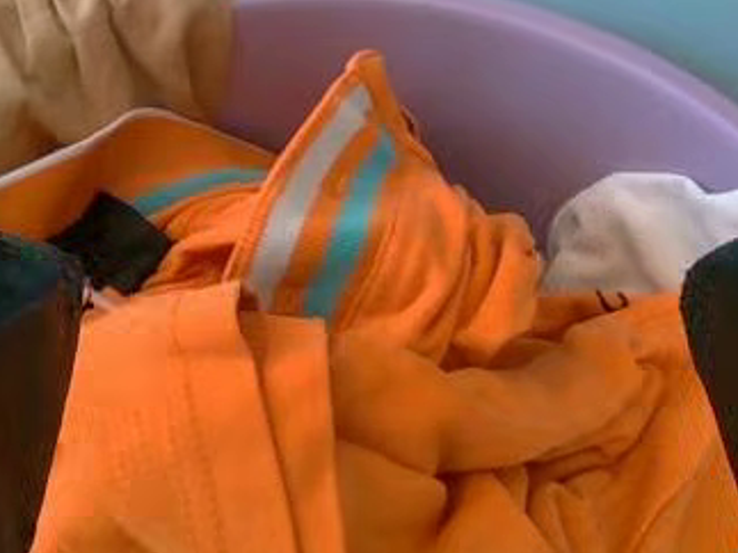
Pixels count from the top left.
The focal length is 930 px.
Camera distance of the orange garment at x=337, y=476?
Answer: 7.3 in.
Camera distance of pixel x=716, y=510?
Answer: 9.5 in.
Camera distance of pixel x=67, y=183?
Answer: 10.3 in.
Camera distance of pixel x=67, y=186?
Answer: 10.3 in.
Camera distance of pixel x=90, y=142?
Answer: 10.5 in.
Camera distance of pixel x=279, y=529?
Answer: 6.7 in.
